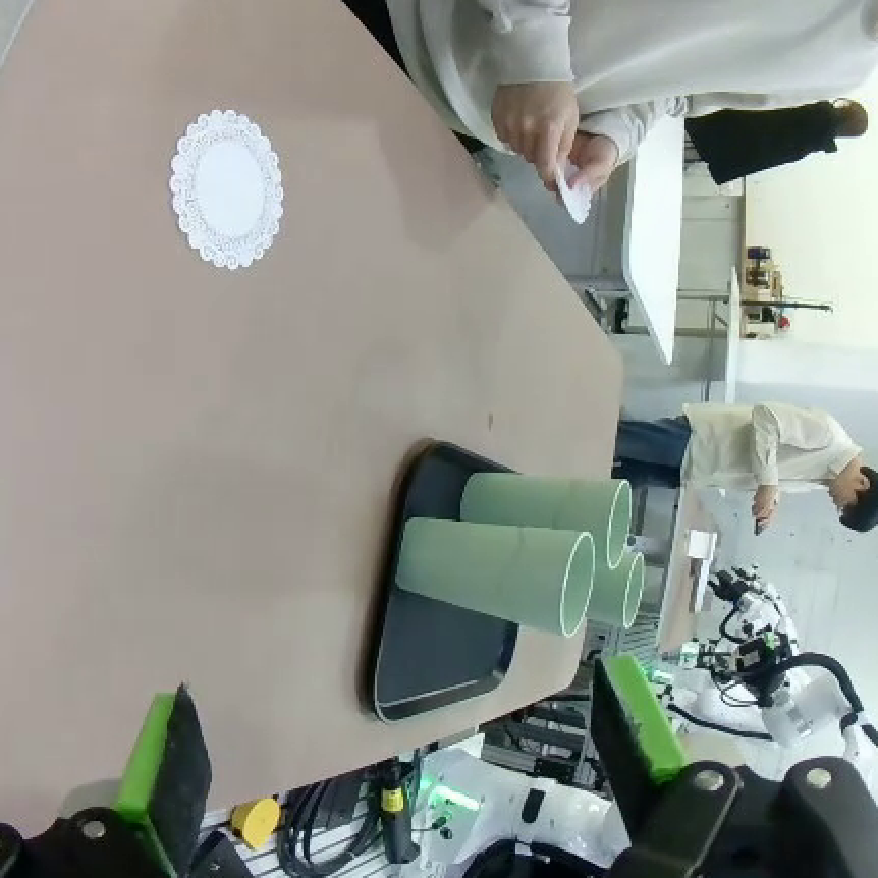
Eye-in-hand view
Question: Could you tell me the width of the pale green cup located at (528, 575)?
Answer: About 71 mm.

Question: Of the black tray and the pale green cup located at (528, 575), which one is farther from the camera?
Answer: The black tray.

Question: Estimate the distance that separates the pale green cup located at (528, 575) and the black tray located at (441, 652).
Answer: About 224 mm.

